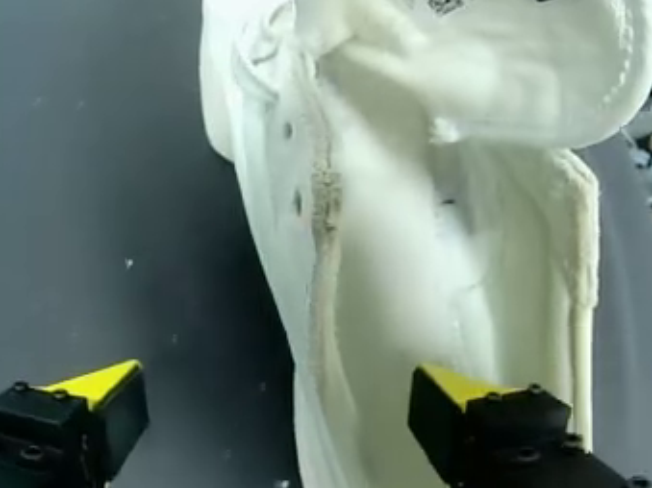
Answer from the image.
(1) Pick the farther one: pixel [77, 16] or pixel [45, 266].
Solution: Pixel [77, 16]
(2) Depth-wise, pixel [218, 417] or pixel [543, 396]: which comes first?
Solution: Pixel [543, 396]
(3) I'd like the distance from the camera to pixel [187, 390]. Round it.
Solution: 16 centimeters
